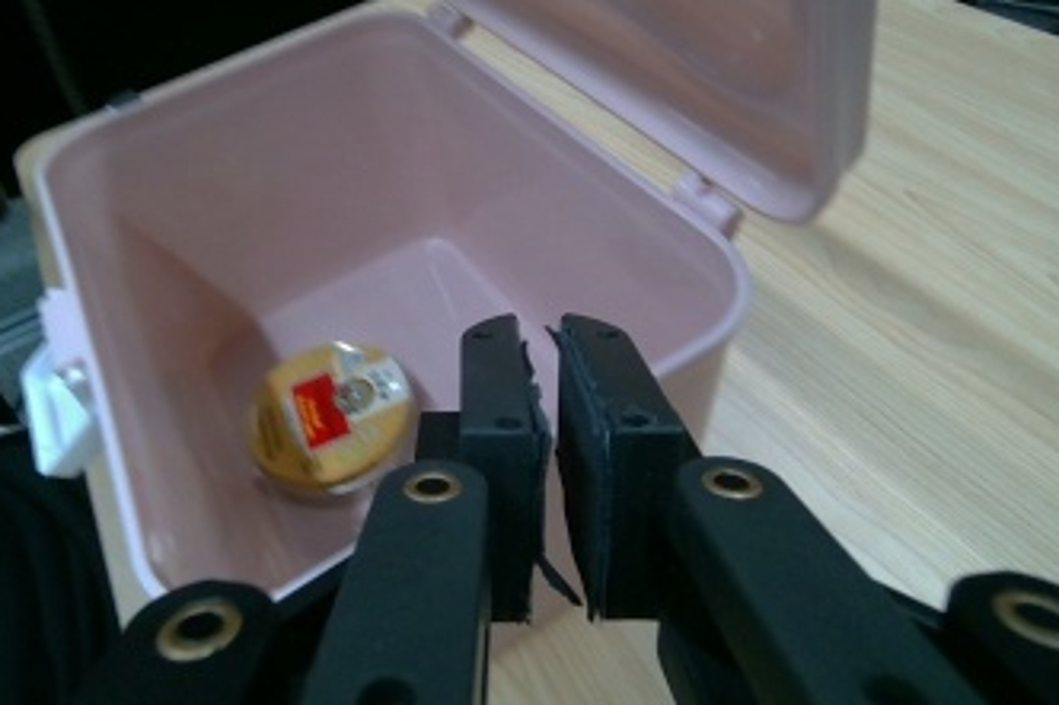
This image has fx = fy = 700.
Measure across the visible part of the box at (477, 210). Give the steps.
Physical size ≈ 23.8 cm
Endpoints: (29, 391), (870, 53)
Size in pixels = √((870 - 29)² + (391 - 53)²) = 906 px
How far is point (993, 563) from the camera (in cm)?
23.9
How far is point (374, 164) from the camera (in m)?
0.337
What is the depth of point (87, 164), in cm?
26.3
